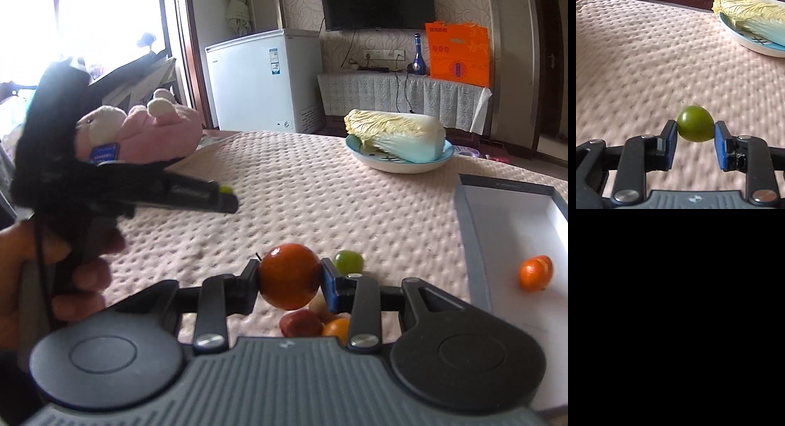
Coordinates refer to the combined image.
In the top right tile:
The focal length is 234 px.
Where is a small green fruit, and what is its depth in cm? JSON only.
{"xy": [695, 127], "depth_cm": 15.3}
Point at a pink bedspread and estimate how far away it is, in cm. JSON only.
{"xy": [622, 63], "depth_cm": 32.8}
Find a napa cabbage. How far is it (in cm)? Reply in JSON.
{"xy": [759, 16], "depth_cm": 42.1}
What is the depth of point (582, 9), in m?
0.456
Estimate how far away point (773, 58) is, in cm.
41.1
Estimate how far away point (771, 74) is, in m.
0.367
